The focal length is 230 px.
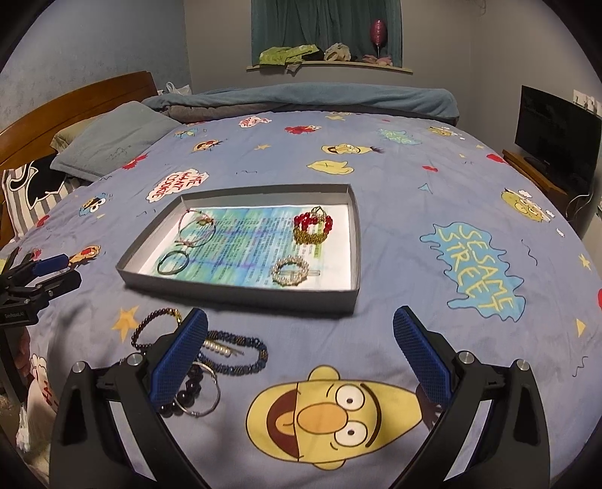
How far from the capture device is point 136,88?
43.26 inches

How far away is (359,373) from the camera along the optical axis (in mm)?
158

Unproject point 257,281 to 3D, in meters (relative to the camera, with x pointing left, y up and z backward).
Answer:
(0.044, -0.037, -0.245)

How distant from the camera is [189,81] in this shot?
1785 millimetres

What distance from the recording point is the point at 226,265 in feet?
0.882

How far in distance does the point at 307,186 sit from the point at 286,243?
10.1cm

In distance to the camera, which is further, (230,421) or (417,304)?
(417,304)

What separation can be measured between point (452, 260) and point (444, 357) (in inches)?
8.75

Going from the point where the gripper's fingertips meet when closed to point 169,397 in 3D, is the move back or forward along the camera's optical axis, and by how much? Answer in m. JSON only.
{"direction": "back", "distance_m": 0.068}

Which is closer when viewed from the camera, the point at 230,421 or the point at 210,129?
the point at 230,421

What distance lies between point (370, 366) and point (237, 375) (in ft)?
0.358

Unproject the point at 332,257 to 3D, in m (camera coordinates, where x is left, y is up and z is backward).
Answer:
(-0.039, -0.012, -0.260)

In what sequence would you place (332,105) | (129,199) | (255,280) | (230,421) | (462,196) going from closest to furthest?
(230,421) → (255,280) → (462,196) → (129,199) → (332,105)

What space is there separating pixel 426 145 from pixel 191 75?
98.60 inches

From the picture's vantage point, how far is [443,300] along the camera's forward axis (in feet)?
0.658

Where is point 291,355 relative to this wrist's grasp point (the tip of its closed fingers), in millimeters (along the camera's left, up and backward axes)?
(7, -53, -48)

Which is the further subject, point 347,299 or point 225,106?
point 225,106

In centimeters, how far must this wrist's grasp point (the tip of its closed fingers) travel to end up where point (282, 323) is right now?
7.9

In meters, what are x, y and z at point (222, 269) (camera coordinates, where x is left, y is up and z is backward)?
(0.090, -0.027, -0.264)

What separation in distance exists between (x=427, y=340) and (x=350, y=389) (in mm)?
107

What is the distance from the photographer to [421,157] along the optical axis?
50.0 cm

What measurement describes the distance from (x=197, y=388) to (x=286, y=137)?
0.709m

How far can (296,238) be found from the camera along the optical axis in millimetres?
292

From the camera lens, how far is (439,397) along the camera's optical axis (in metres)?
0.055

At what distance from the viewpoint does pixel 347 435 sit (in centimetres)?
12.5

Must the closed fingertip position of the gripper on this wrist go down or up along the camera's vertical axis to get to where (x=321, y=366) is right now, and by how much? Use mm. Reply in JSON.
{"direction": "down", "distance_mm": 58}

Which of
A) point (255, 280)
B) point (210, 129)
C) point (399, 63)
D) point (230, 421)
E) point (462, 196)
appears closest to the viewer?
point (230, 421)
